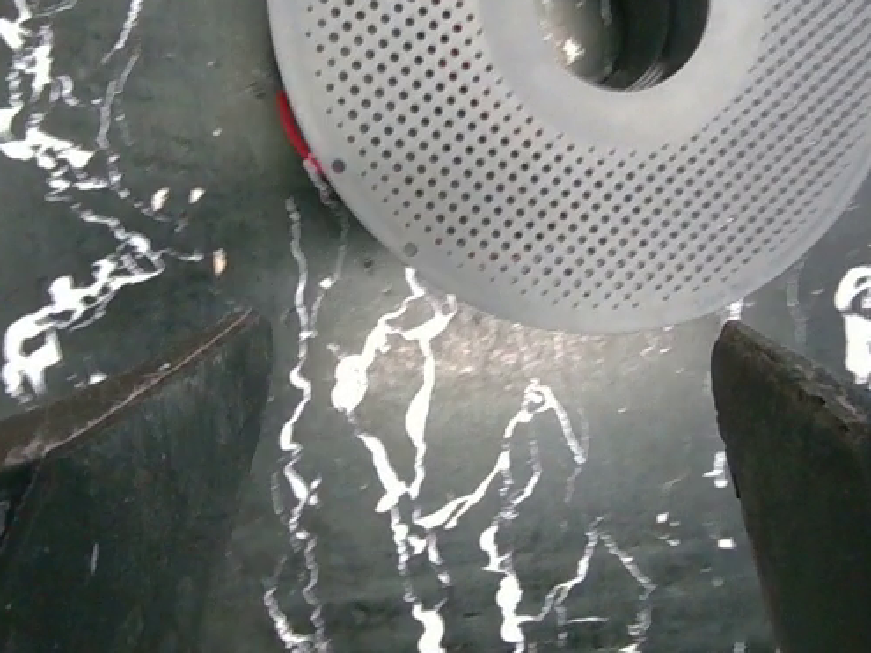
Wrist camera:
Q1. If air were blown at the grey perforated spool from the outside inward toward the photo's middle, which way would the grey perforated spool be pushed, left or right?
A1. Left.

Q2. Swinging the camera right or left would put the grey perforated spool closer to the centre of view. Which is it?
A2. Right.

